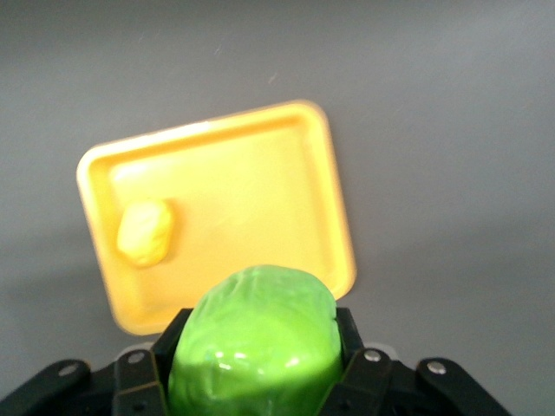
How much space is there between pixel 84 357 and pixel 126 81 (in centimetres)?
40.9

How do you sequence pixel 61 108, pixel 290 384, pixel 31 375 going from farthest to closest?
pixel 31 375 > pixel 61 108 > pixel 290 384

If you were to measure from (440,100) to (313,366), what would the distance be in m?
0.44

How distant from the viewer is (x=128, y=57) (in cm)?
44.9

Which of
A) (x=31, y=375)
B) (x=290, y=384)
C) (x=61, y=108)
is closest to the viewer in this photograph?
(x=290, y=384)

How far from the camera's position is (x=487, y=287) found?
1.529ft

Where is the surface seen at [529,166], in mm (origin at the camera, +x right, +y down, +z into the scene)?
(335, -57, 446)

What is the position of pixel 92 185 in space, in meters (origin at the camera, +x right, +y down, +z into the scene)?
(-0.252, -0.032, 0.448)

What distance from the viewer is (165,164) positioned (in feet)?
1.52

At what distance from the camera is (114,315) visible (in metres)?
0.49

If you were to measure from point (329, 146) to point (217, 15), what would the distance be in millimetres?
228

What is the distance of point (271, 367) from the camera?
0.10 m

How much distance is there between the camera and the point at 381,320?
47.7 centimetres

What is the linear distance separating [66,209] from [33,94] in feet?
0.54

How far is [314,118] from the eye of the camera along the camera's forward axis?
0.42 metres

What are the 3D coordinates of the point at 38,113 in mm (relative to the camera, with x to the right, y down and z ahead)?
(-335, -133, 462)

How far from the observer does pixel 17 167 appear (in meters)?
0.47

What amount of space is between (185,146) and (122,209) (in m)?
0.13

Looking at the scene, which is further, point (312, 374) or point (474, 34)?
point (474, 34)

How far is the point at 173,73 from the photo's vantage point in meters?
0.45

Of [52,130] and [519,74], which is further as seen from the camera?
[52,130]

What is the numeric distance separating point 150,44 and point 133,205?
0.22 m

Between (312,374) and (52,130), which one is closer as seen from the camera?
(312,374)
